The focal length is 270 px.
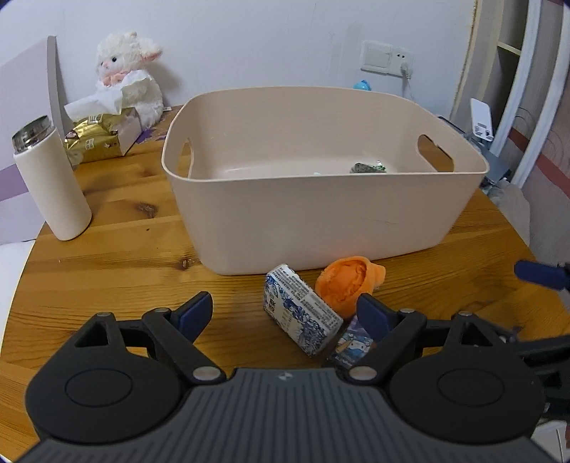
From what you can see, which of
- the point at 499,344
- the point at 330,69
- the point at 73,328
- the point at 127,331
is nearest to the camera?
the point at 499,344

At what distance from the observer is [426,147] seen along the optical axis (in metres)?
0.466

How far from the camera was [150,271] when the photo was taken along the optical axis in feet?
0.781

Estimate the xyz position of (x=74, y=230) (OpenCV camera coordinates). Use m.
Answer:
(-0.264, -0.001, 0.254)

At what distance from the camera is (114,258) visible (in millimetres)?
245

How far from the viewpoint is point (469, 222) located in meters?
0.313

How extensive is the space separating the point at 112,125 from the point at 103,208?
171 mm

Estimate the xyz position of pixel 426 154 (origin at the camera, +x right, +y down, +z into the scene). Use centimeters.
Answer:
(27.1, -14.9, 44.5)

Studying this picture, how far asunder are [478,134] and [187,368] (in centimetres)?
73.1

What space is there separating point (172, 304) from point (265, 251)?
99 mm

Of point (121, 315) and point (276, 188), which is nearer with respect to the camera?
point (276, 188)

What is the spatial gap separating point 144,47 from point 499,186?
877 millimetres

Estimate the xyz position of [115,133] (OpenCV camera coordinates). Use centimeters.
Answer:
(-29.1, -16.7, 36.5)

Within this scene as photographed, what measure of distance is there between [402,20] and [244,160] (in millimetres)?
609

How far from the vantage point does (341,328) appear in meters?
0.209

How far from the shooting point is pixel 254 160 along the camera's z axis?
13.92 inches

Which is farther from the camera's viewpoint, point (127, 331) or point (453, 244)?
point (453, 244)

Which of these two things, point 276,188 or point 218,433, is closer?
point 218,433

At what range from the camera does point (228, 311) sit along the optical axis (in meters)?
0.216

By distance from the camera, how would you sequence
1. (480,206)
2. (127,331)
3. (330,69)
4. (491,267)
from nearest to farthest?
(127,331) < (491,267) < (480,206) < (330,69)

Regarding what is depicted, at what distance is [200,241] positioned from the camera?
19.7 centimetres

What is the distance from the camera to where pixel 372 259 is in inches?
9.67

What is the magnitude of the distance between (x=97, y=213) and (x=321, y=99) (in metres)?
0.333
